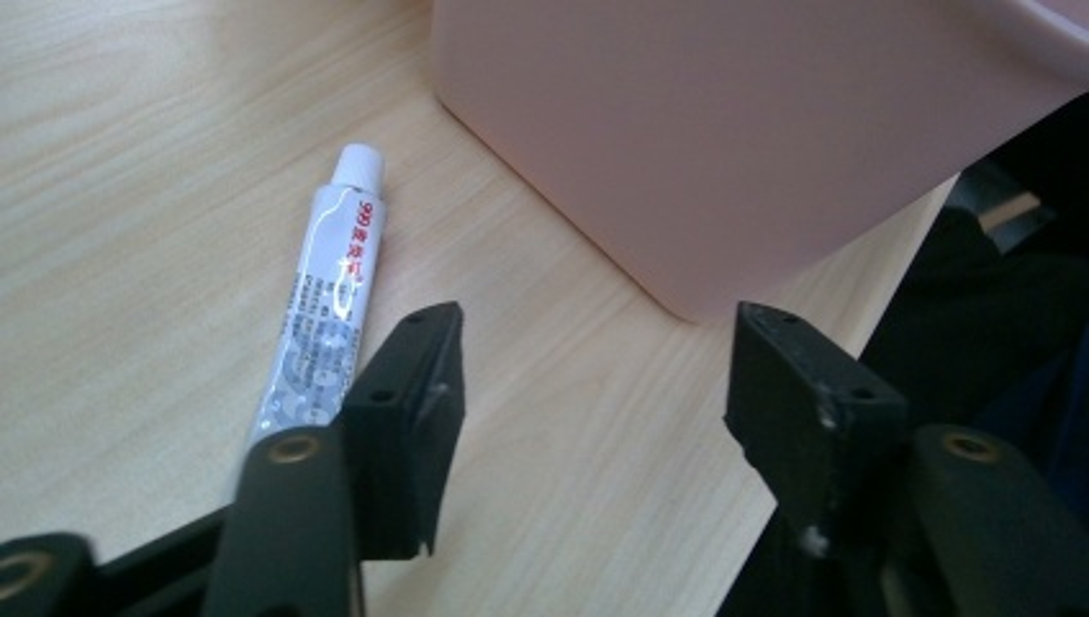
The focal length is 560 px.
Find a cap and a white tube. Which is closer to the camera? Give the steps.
Cap: at (360, 165), depth ≈ 16.6 cm
White tube: at (312, 374), depth ≈ 14.3 cm
Comparison: 14.3 < 16.6
Closer: white tube
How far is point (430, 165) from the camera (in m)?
0.195
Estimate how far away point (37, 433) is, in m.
0.134
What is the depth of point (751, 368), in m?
0.092
